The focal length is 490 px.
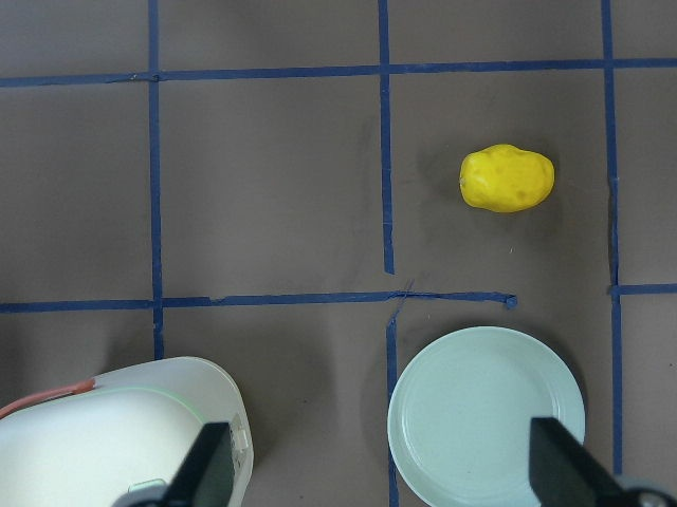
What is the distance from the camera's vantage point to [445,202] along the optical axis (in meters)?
0.517

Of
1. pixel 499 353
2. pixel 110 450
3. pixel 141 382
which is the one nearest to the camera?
pixel 110 450

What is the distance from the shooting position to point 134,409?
0.347 m

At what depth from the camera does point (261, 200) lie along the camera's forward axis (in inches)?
20.40

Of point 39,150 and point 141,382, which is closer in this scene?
point 141,382

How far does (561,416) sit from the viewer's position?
507mm

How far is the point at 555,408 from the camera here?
1.665 feet

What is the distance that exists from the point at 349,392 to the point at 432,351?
0.098 meters

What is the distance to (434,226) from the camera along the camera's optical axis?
518mm

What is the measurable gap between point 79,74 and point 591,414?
64.9 cm

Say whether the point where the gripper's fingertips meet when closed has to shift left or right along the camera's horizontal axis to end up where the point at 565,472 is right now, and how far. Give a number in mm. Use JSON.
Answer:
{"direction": "right", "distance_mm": 44}

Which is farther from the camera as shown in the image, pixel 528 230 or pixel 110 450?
pixel 528 230

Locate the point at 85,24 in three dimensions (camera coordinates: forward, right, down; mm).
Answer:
(517, -270, -242)

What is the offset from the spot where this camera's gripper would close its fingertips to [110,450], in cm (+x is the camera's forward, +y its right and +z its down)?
(17.7, -17.0, 7.8)

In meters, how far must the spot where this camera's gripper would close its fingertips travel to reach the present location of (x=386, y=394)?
0.373

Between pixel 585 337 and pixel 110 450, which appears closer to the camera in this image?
pixel 110 450

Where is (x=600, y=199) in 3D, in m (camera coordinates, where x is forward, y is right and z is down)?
(0.517, 0.273, -0.057)

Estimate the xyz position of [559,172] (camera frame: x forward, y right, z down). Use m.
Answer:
(0.517, 0.229, -0.085)

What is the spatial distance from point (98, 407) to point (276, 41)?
0.387 meters

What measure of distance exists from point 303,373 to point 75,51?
417 millimetres

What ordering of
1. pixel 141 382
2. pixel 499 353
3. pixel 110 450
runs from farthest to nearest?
pixel 499 353, pixel 141 382, pixel 110 450

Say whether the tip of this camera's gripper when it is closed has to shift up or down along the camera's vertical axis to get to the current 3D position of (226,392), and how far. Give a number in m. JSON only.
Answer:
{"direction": "down", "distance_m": 0.072}

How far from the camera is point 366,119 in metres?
0.517

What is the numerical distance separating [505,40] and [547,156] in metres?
0.130

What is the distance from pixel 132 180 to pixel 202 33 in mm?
171

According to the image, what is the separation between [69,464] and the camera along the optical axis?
33.6cm

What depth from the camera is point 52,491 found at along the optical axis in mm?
334
